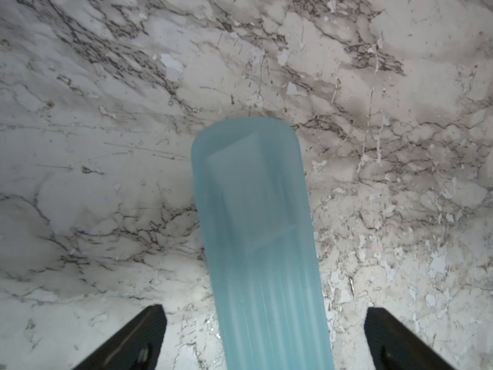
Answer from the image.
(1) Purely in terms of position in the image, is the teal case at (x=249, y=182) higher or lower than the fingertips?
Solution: In the image, the teal case at (x=249, y=182) appears higher than the fingertips.
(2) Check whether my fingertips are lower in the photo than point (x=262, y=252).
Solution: Yes.
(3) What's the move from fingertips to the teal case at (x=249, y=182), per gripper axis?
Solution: You'd move 0.010 meters to the left, 0.025 meters up and 0.081 meters forward.
